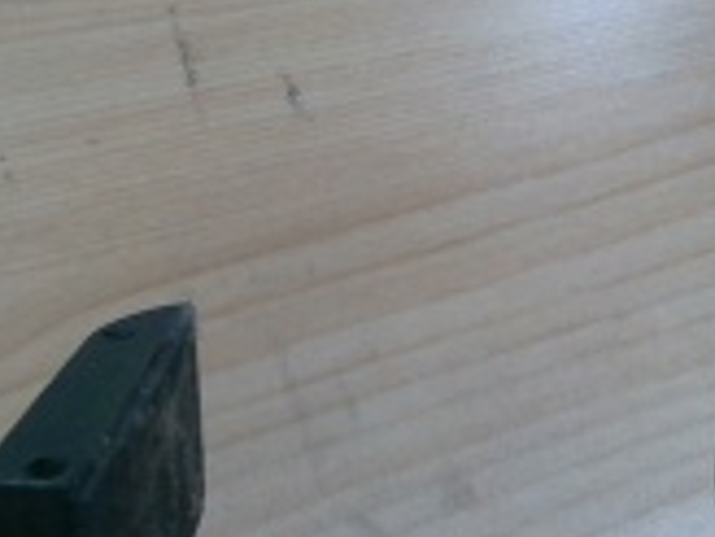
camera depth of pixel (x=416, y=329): 18 cm.
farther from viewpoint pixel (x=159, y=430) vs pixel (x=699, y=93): Pixel (x=699, y=93).
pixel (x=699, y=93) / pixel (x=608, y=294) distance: 6 cm.
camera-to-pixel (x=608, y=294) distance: 18 cm.
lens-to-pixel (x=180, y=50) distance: 22 cm.
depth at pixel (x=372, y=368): 17 cm.
